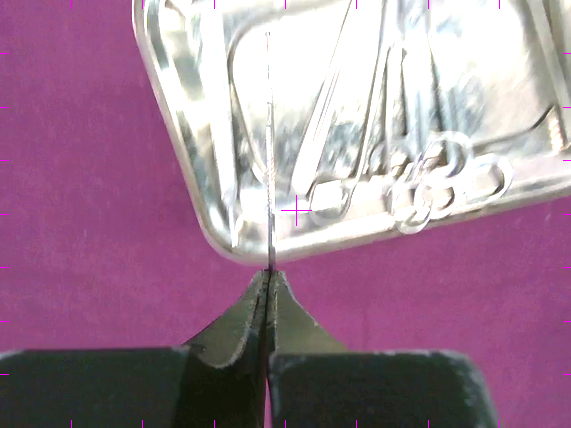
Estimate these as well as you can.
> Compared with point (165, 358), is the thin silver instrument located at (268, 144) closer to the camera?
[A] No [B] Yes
[A] No
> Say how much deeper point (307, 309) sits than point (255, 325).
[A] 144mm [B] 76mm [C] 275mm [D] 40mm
[A] 144mm
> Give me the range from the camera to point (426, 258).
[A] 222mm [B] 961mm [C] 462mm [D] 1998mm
[A] 222mm
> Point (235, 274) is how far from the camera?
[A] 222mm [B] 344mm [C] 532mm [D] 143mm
[A] 222mm
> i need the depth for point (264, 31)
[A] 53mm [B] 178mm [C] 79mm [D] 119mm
[B] 178mm
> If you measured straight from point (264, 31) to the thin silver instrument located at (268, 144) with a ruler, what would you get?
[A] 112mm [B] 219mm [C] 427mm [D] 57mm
[D] 57mm
